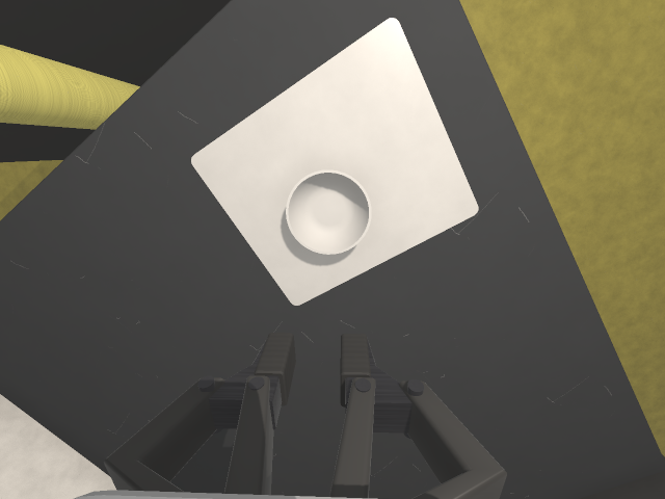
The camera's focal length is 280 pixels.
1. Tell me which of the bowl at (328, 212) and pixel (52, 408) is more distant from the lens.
pixel (52, 408)
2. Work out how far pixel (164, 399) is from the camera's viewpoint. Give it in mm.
482 mm
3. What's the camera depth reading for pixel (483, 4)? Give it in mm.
1030 mm
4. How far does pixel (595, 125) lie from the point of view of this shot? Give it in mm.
1148 mm
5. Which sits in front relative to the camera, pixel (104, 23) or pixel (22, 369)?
pixel (22, 369)
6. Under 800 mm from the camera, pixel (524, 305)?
yes
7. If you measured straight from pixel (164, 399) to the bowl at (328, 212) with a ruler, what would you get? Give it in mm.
429 mm
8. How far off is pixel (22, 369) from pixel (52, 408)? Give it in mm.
86 mm
